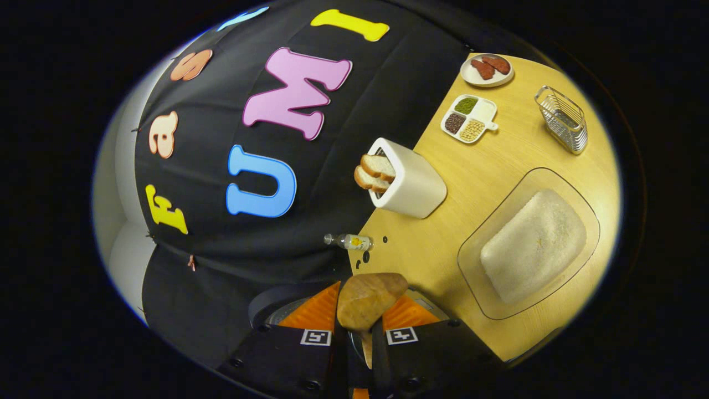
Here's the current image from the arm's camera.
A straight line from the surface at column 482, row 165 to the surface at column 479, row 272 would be 0.264 m long.
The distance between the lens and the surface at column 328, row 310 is 0.088 m.
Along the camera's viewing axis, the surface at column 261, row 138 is 0.518 m out.
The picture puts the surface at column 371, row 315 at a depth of 0.078 m.
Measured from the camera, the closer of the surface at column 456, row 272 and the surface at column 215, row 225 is the surface at column 456, row 272.
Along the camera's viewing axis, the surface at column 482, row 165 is 0.322 m out.
